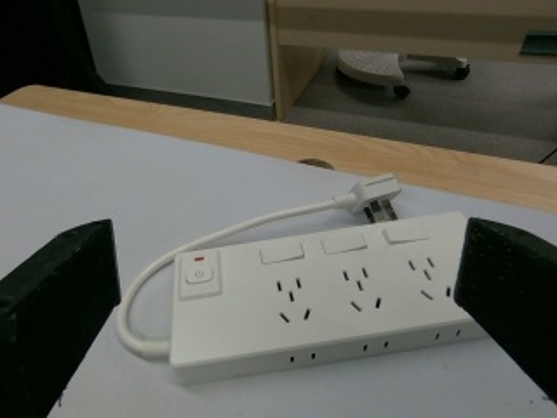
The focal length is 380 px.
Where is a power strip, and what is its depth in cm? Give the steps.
Pixel: (336, 295)
Edge pixels: (310, 233), (329, 361)
Apparent size = √((329 - 310)² + (361 - 233)²) = 129 px
Physical size ≈ 8.7 cm
Distance from the camera = focal length · physical size / apparent size = 380 · 8.7 / 129 = 25.6 cm
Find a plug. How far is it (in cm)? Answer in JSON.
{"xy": [375, 190], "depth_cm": 29.4}
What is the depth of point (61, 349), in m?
0.070
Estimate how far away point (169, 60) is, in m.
1.657
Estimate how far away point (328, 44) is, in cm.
138.6
